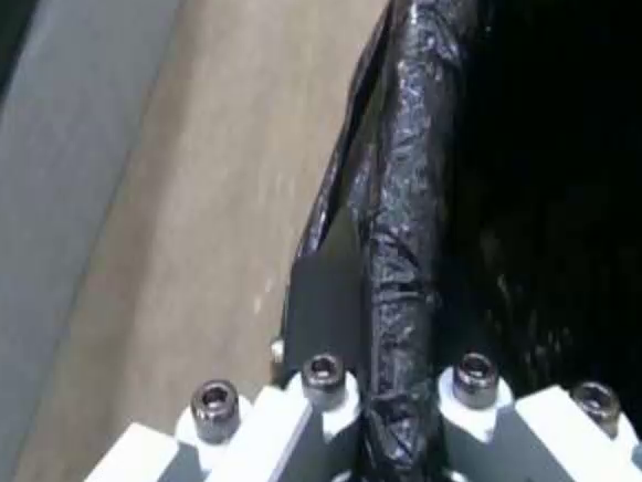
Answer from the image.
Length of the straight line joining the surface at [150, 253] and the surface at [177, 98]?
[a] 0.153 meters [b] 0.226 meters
[a] 0.153 meters
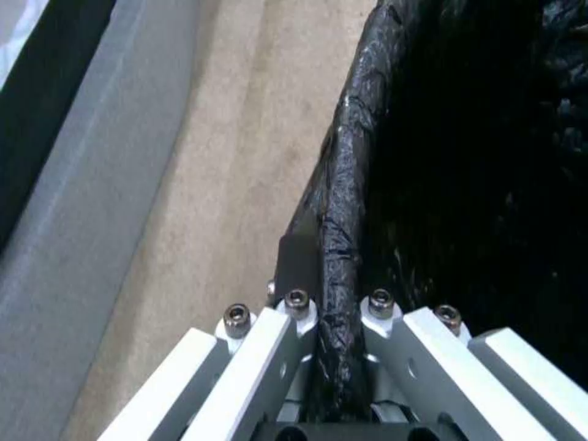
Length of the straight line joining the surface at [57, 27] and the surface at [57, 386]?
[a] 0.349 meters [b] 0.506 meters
[a] 0.349 meters
